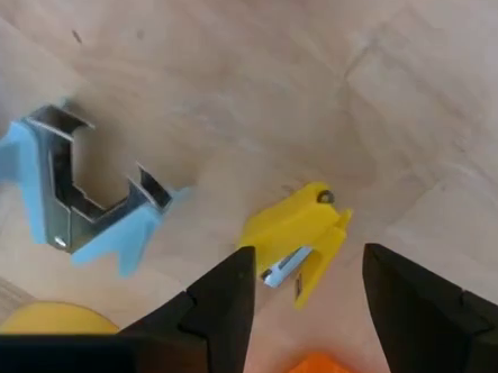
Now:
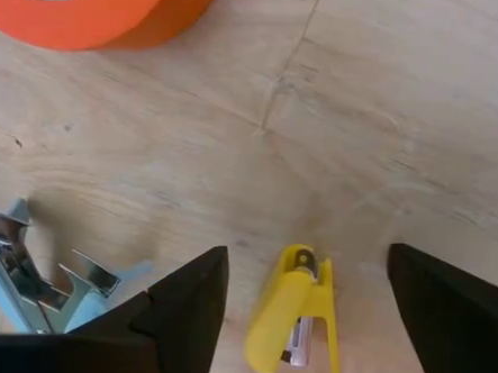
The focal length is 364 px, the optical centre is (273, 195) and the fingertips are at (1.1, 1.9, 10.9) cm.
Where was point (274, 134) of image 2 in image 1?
[351, 90]
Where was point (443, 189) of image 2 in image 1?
[483, 176]
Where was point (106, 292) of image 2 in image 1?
[162, 208]
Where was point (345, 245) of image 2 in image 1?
[378, 206]
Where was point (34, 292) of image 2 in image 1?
[69, 195]
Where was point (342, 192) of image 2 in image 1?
[393, 159]
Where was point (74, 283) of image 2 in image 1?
[129, 194]
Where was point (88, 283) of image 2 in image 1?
[147, 195]
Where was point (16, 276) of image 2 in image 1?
[56, 175]
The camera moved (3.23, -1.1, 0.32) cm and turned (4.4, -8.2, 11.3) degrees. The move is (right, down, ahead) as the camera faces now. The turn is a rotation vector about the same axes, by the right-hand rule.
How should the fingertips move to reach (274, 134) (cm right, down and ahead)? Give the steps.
In image 1: (351, 90)
Lens distortion: small
With the camera's turn undone = (351, 90) rotated by (-4.4, 8.2, -11.3) degrees = (385, 98)
Disparity in x = 385 - 274 = 111 px
Pixels from centre = 385 - 273 = 112 px
Depth = (focal length * move right - pixels from centre * move ahead) / disparity = (364 * 3.23 - 112 * 0.32) / 111 = (1175.72 - 35.84) / 111 = 1139.88 / 111 = 10.3 cm
Right of the camera = (x - centre x) * depth / focal length = (274 - 273) * 10.3 / 364 = 0.0 cm
Down from the camera = (y - centre y) * depth / focal length = (134 - 195) * 10.3 / 364 = -1.7 cm
Offset = (right, down, depth) - fingertips = (0.0, -1.7, 10.3) - (1.1, 1.9, 10.9) = (-1.1, -3.6, -0.6) cm
Is that point where the fingertips would close? no
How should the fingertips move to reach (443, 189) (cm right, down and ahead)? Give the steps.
In image 1: (483, 176)
Lens distortion: small
With the camera's turn undone = (483, 176) rotated by (-4.4, 8.2, -11.3) degrees = (551, 153)
Disparity in x = 551 - 443 = 108 px
Pixels from centre = 551 - 273 = 278 px
Depth = (focal length * move right - pixels from centre * move ahead) / disparity = (364 * 3.23 - 278 * 0.32) / 108 = (1175.72 - 88.96) / 108 = 1086.76 / 108 = 10.1 cm
Right of the camera = (x - centre x) * depth / focal length = (443 - 273) * 10.1 / 364 = 4.7 cm
Down from the camera = (y - centre y) * depth / focal length = (189 - 195) * 10.1 / 364 = -0.2 cm
Offset = (right, down, depth) - fingertips = (4.7, -0.2, 10.1) - (1.1, 1.9, 10.9) = (3.6, -2.1, -0.8) cm
Is that point where the fingertips would close? no
